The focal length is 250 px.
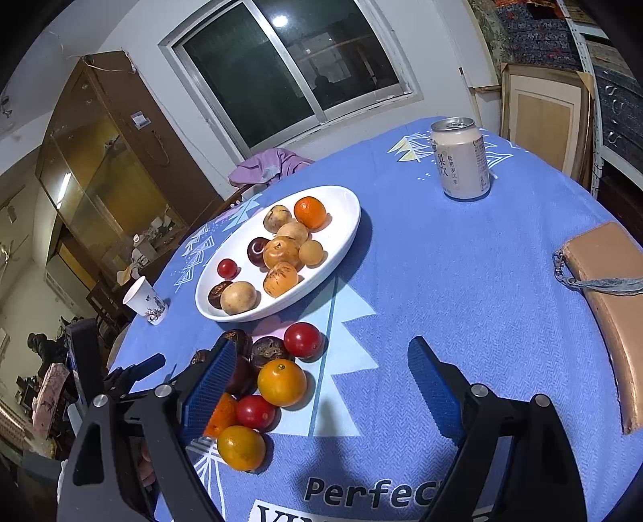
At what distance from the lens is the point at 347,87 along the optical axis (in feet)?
3.67

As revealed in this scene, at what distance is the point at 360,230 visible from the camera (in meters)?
0.30

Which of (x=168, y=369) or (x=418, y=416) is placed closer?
(x=418, y=416)

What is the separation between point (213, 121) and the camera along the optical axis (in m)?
1.20

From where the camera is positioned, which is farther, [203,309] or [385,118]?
[385,118]

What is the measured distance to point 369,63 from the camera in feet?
3.29

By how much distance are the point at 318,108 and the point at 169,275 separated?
120.9 centimetres

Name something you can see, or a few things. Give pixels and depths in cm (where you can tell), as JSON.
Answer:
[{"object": "white oval plate", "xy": [346, 225]}, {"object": "drink can", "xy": [460, 159], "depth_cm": 21.5}, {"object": "tan wallet", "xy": [611, 305]}, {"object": "paper cup", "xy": [146, 299], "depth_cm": 38.2}]

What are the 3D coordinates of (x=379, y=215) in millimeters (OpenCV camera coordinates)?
(73, -76, 309)

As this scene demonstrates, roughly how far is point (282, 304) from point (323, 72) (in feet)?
4.71

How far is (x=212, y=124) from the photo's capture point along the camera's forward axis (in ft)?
3.95

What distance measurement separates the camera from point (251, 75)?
108.2 cm

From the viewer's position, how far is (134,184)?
1.25 metres

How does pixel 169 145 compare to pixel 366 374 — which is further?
pixel 169 145

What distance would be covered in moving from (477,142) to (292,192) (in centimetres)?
38.4

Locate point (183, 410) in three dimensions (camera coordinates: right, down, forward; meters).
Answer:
(-0.046, 0.045, 0.062)

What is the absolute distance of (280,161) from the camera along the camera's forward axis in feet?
3.47

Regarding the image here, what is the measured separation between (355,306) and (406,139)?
0.41m
